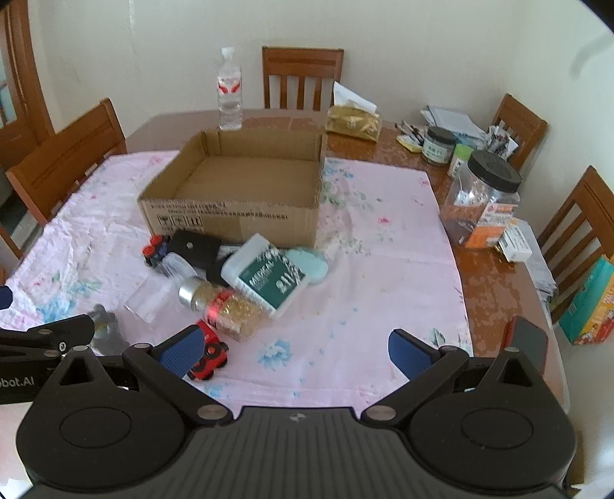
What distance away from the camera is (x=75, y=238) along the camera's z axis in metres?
0.396

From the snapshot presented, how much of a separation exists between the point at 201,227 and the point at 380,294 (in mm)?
254

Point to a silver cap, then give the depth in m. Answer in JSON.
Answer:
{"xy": [188, 293], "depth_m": 0.301}

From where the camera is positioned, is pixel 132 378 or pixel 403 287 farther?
pixel 403 287

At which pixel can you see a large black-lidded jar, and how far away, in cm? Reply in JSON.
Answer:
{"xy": [484, 200], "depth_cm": 33.7}

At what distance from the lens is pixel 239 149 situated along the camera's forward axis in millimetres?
533

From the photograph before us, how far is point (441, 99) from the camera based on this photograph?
119.3 cm

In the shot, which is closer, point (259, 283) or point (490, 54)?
point (259, 283)

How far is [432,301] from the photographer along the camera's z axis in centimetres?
34.5

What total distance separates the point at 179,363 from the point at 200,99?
1597mm

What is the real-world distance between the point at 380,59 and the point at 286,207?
49.88 inches

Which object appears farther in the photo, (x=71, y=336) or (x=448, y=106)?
(x=448, y=106)

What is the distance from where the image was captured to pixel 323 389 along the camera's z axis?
273 millimetres

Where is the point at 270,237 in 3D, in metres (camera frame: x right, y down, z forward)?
(-0.035, -0.034, 0.376)

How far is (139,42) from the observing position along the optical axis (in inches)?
39.78

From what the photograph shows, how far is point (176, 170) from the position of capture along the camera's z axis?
0.439 m

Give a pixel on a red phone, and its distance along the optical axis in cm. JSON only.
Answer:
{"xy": [526, 344], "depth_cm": 28.4}

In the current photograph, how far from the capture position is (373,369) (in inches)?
11.31

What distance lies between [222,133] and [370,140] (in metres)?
0.355

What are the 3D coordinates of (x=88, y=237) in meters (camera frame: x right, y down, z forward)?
(-0.364, -0.047, 0.399)

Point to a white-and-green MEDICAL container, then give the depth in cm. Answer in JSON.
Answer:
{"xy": [271, 278], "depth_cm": 30.4}

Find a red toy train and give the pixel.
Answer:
[209,353]
